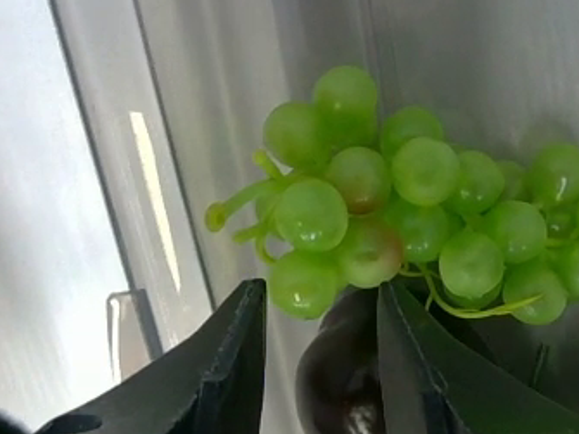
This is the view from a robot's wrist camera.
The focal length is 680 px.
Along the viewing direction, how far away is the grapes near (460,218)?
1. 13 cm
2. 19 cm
2
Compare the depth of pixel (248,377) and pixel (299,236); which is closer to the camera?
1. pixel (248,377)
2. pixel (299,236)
1
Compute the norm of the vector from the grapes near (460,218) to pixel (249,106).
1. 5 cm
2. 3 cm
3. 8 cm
3
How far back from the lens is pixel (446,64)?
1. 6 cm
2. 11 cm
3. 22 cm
3
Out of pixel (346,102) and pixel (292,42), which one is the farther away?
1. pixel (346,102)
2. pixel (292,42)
2
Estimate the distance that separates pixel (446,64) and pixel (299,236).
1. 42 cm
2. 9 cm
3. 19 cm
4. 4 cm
2
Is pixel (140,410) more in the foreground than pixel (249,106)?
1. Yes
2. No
1
